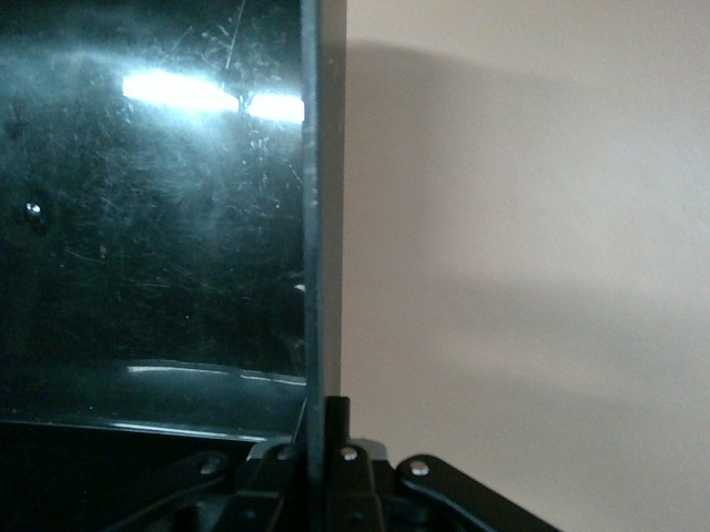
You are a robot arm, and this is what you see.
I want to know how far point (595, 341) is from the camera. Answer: Approx. 255 mm
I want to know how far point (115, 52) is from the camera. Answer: Approx. 178 mm
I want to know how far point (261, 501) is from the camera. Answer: Approx. 92 mm
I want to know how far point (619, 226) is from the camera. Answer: Approx. 242 mm
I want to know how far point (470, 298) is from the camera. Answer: Approx. 256 mm
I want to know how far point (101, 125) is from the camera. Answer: Approx. 185 mm
